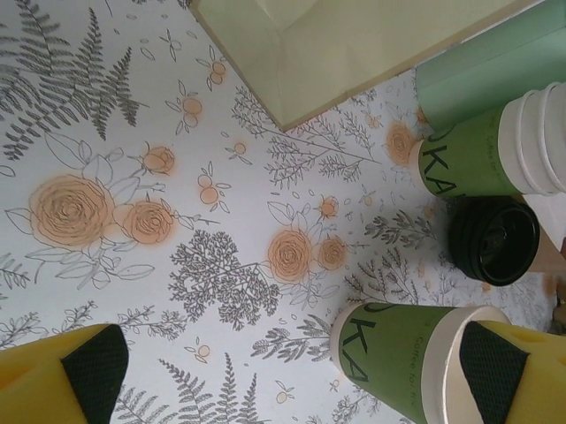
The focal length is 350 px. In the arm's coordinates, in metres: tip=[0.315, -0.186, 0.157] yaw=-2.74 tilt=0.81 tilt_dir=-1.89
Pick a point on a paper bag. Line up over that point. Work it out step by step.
Paper bag: at (354, 44)
Going straight down, the gripper lands at: (158, 293)
Gap right in the picture: about 0.069 m
Gap up in the picture: about 0.132 m
Picture right, in the arm's axes = (cos(yaw), sin(yaw)) = (cos(-2.74), sin(-2.74)) = (-0.920, -0.391)
Picture up, in the arm's axes = (-sin(yaw), cos(yaw)) = (0.391, -0.920)
Move = gap right * picture right + gap up * picture up = 0.069 * (-0.920, -0.391) + 0.132 * (0.391, -0.920) = (-0.012, -0.148) m
New position = tip + move = (0.315, -0.186) + (-0.012, -0.148) = (0.303, -0.334) m
Length of the move = sqrt((-0.012)^2 + (-0.148)^2) = 0.148 m
Lined up to begin with (within 0.02 m)? 0.148 >= 0.02, so no
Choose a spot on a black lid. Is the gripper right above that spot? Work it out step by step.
Black lid: at (493, 240)
Going straight down, the gripper lands at: (158, 293)
Gap right in the picture: about 0.358 m
Gap up in the picture: about 0.036 m
Picture right, in the arm's axes = (cos(yaw), sin(yaw)) = (cos(-2.74), sin(-2.74)) = (-0.920, -0.391)
Picture up, in the arm's axes = (-sin(yaw), cos(yaw)) = (0.391, -0.920)
Move = gap right * picture right + gap up * picture up = 0.358 * (-0.920, -0.391) + 0.036 * (0.391, -0.920) = (-0.315, -0.173) m
New position = tip + move = (0.315, -0.186) + (-0.315, -0.173) = (0.000, -0.359) m
Length of the move = sqrt((-0.315)^2 + (-0.173)^2) = 0.359 m
Lined up (within 0.02 m)? 0.359 >= 0.02, so no
